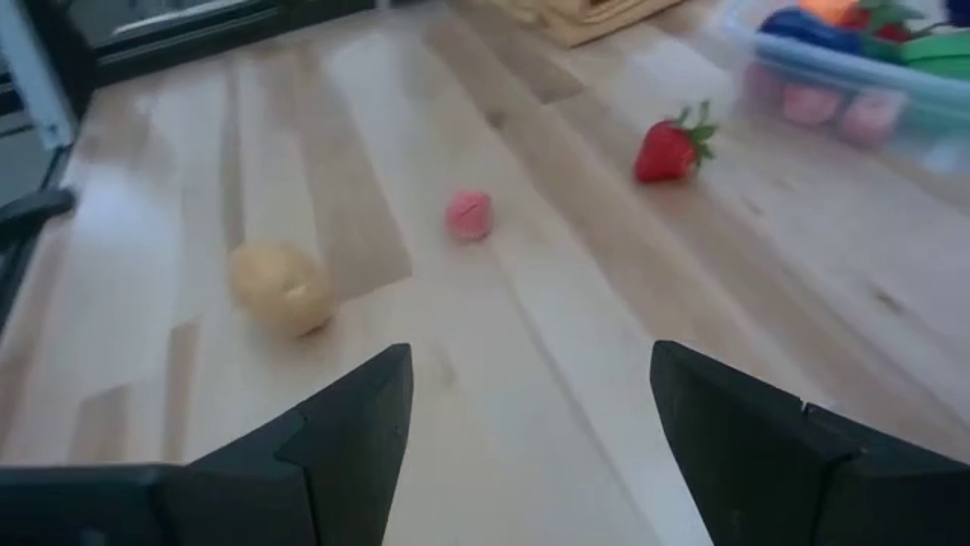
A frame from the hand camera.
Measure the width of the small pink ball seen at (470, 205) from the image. 2.5cm
